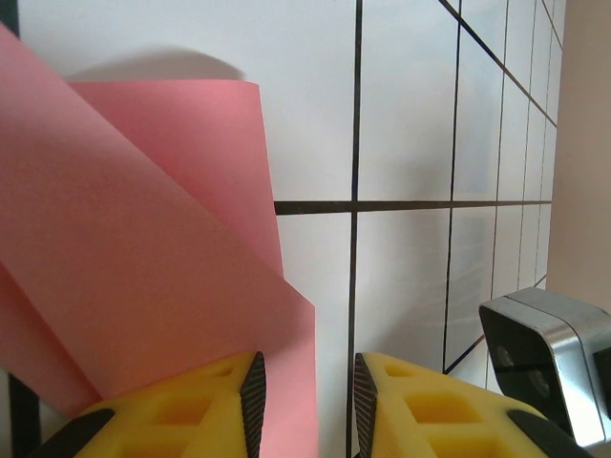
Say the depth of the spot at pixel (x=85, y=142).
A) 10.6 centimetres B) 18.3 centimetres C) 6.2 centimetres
C)
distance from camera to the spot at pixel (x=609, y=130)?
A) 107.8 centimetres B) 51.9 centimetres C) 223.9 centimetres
B)
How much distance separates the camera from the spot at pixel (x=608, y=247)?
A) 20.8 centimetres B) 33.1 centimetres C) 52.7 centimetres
C)
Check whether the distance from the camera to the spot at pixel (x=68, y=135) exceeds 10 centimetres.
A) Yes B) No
B)
